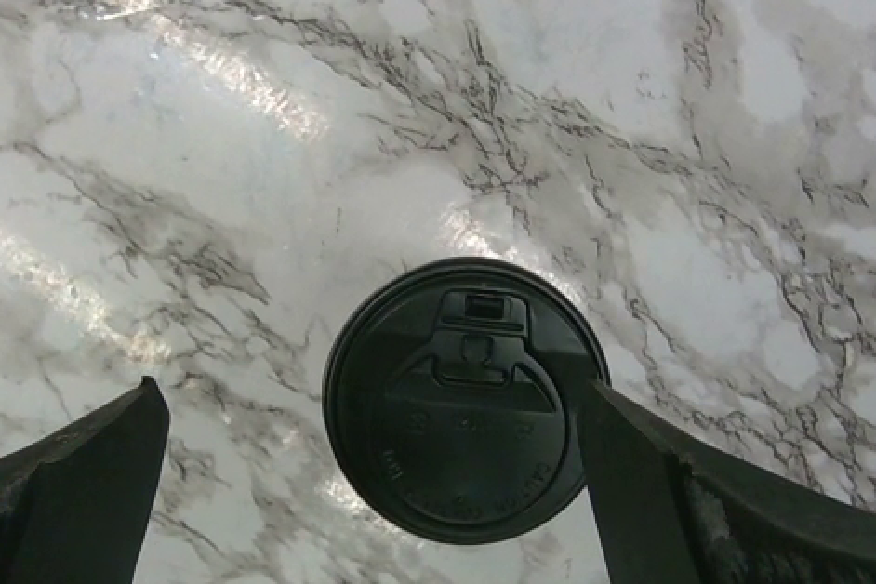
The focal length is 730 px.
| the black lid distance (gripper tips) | 76 millimetres |
